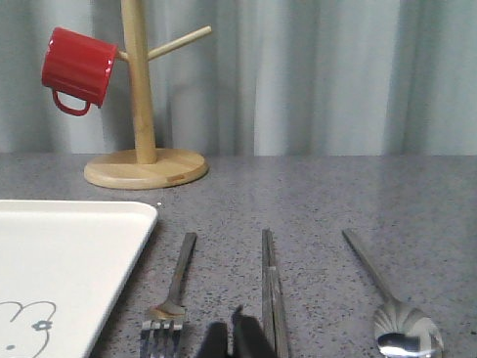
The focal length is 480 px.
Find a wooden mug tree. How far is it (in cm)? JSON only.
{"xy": [148, 166], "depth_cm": 57.2}
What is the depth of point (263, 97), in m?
0.636
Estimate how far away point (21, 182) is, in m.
0.557
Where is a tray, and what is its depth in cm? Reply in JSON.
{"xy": [20, 279], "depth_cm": 34.8}
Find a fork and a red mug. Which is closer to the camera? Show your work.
Fork: pixel (163, 322), depth ≈ 27.3 cm
Red mug: pixel (78, 61), depth ≈ 50.0 cm
Depths: 27.3 < 50.0
Answer: fork
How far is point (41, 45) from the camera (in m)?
0.650
